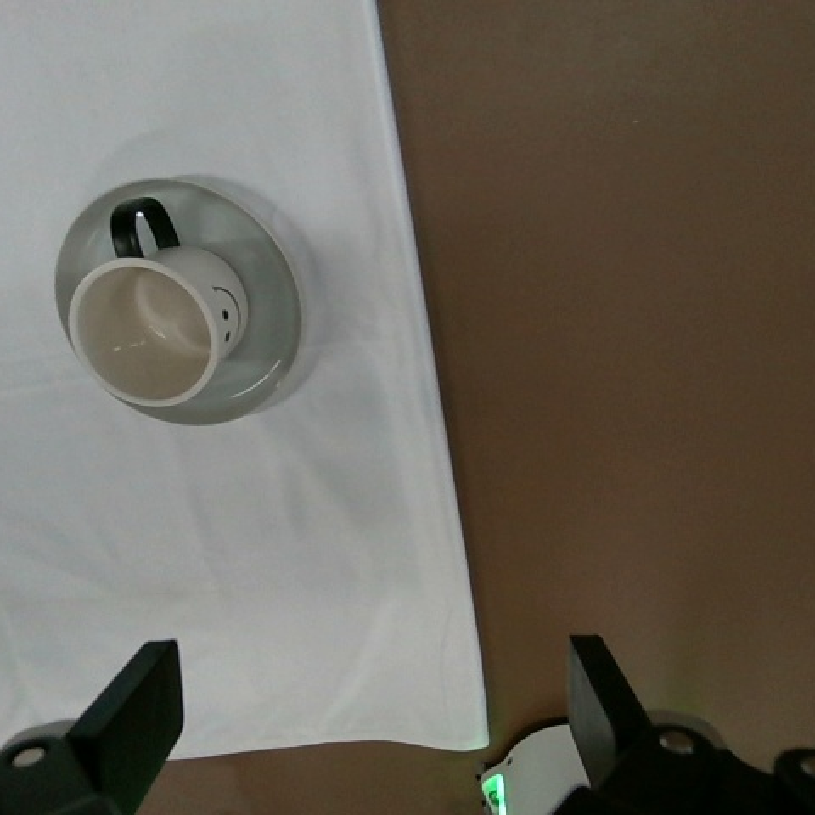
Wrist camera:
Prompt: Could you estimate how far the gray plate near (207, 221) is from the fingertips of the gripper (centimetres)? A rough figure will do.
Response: about 38 centimetres

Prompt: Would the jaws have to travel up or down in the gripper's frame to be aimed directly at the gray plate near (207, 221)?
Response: up

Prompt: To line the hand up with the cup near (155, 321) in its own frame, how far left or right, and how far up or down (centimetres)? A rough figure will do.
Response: left by 18 centimetres, up by 9 centimetres

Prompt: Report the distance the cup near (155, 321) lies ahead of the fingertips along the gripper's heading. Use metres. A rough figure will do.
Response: about 0.34 metres

